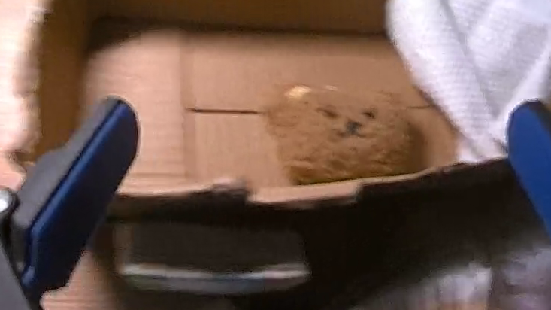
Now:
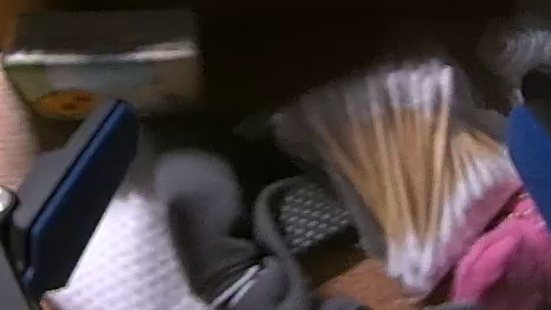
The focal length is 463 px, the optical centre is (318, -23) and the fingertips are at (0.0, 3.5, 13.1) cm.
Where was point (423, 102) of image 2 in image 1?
[464, 298]
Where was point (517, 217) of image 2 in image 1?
out of view
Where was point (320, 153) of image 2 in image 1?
out of view
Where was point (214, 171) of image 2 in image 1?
out of view
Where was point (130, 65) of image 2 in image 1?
[246, 280]
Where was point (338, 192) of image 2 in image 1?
out of view
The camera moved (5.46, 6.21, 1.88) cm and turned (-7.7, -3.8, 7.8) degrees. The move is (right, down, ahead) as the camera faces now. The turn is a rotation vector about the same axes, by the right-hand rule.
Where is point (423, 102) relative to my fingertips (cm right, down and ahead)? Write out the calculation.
Same point in image 1: (464, 298)
Lens distortion: too large to triangulate
Depth by eye ≈ 14.4 cm
Right of the camera ≈ 3.4 cm
Down from the camera ≈ 4.1 cm
Offset = (right, down, depth) − fingertips = (3.4, 4.1, 14.4) − (0.0, 3.5, 13.1) = (3.4, 0.6, 1.3) cm
Would the fingertips close on that exact spot? maybe
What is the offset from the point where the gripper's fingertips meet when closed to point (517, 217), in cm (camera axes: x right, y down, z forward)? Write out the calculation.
Same point in image 1: out of view, so can't triangulate
Depth by eye ≈ 12.1 cm
Right of the camera ≈ 6.3 cm
Down from the camera ≈ 7.5 cm
Offset = (right, down, depth) − fingertips = (6.3, 7.5, 12.1) − (0.0, 3.5, 13.1) = (6.3, 4.0, -1.0) cm
Would the fingertips close on that exact spot? no
